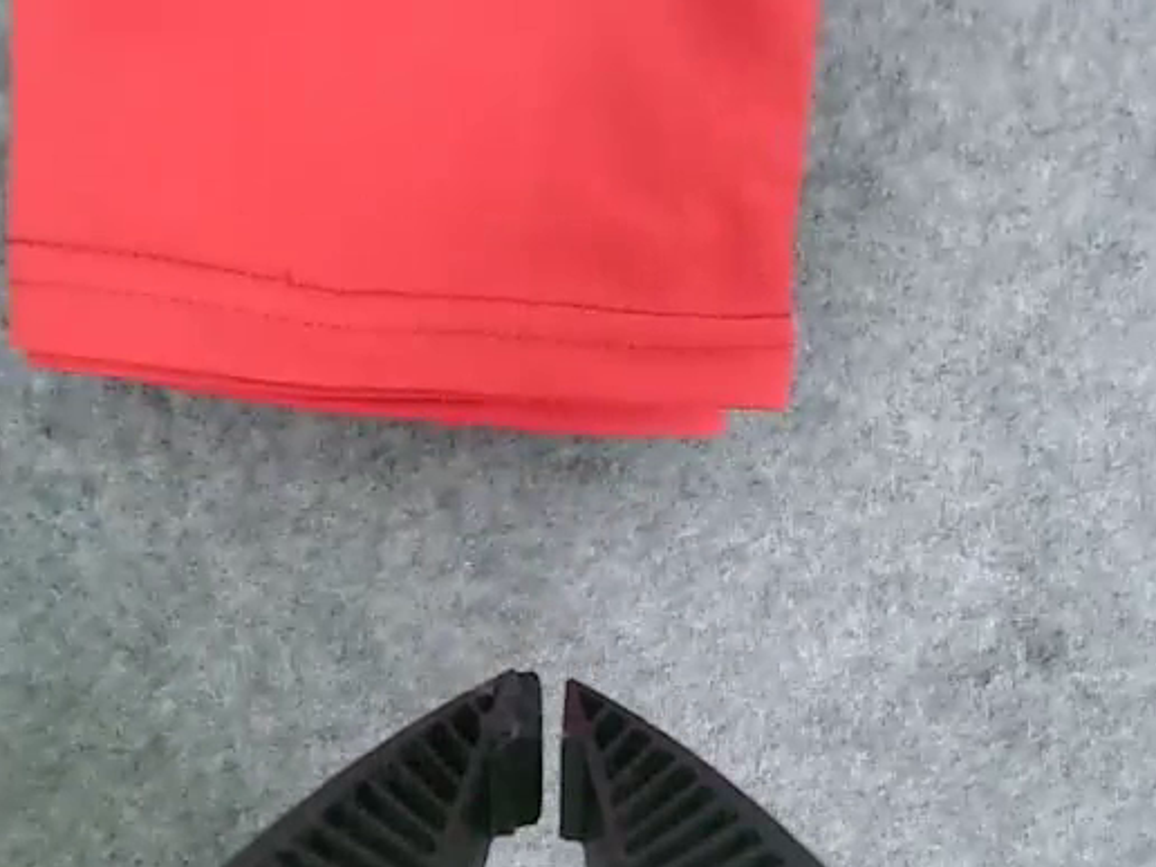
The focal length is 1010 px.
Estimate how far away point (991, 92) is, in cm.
24.0
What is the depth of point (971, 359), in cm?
25.0
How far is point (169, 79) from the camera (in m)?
0.169
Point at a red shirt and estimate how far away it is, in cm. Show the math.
Location: (413, 202)
Endpoints: (7, 218), (794, 218)
Span in the image = 794 − 7 = 787 px
Physical span ≈ 13.9 cm
Depth = focal length × physical span ÷ span in the image = 1010 × 13.9 ÷ 787 = 17.8 cm
